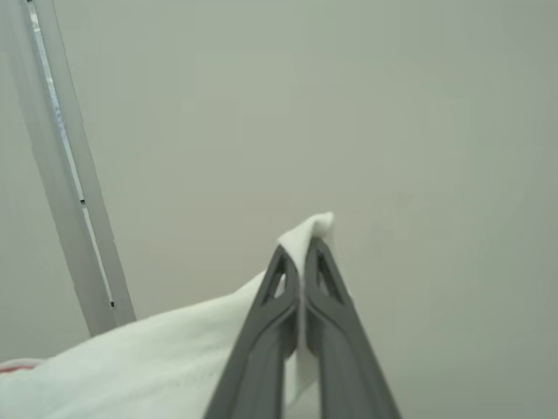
(1) Give me the depth of the spot at pixel [341, 91]. A rough figure will do.
Solution: 49 cm
(2) How much distance separates the camera from the spot at pixel [406, 201]? A rough figure will do.
Solution: 51 cm
(3) How far is the spot at pixel [26, 298] located from the spot at pixel [390, 199]? A rough figure will do.
Solution: 59 cm
(4) Give the depth of the spot at pixel [390, 199] relative to the camera. A rough figure will do.
Solution: 51 cm
(5) Tell me the distance between the camera and the spot at pixel [197, 285]. A rough figure will do.
Solution: 55 cm
(6) Depth estimate for the spot at pixel [451, 99], please. A rough figure will do.
Solution: 49 cm
